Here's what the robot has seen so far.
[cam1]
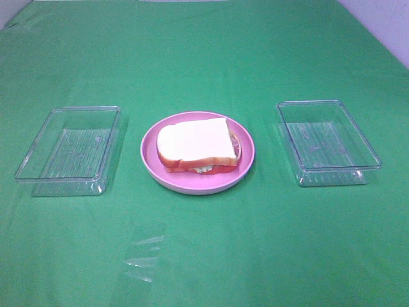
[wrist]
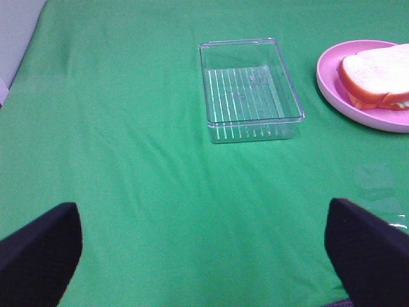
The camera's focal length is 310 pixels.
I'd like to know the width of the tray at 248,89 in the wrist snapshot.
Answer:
141 mm
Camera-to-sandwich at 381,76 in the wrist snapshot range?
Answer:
495 mm
